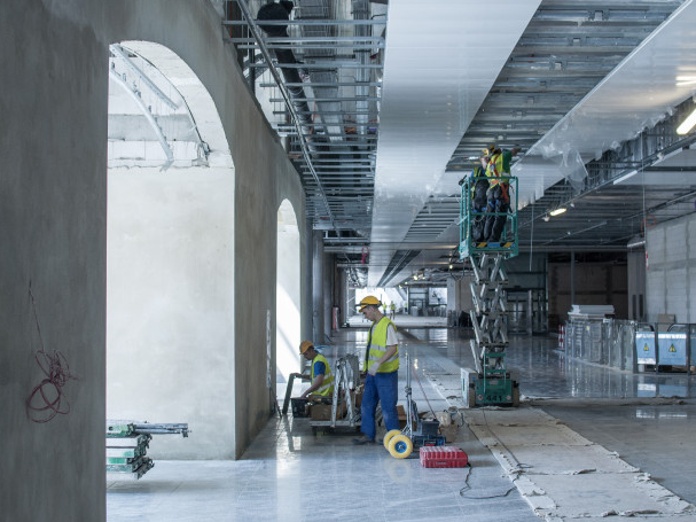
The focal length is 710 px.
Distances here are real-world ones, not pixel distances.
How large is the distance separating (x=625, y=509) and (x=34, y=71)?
5777 millimetres

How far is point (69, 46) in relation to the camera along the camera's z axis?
3733 millimetres

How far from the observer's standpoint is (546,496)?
667 cm

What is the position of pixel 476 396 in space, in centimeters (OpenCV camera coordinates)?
(221, 232, 1209)

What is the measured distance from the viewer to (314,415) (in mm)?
9721

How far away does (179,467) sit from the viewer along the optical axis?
7.91m

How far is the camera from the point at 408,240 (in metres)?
28.2

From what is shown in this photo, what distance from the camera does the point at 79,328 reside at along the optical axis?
12.8 ft

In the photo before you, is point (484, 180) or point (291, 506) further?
point (484, 180)

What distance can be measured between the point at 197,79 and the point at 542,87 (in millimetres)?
5124

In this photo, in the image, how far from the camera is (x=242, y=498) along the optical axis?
6.73 m

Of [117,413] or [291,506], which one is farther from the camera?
[117,413]

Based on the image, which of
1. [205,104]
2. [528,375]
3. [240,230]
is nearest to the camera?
[205,104]

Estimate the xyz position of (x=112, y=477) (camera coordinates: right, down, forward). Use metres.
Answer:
(-2.47, 2.28, 7.48)

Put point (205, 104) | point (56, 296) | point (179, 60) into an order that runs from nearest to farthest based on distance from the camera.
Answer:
point (56, 296) < point (179, 60) < point (205, 104)

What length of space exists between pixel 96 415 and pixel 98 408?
0.13ft

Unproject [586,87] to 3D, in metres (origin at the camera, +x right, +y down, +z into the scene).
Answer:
(3.23, -2.35, 9.47)

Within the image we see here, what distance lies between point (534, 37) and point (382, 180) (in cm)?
659

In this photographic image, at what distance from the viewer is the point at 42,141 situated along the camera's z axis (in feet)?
11.2

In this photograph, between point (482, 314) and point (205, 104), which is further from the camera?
point (482, 314)

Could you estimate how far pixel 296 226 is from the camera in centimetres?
1605

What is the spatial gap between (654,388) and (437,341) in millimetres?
16791

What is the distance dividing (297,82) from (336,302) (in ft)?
110
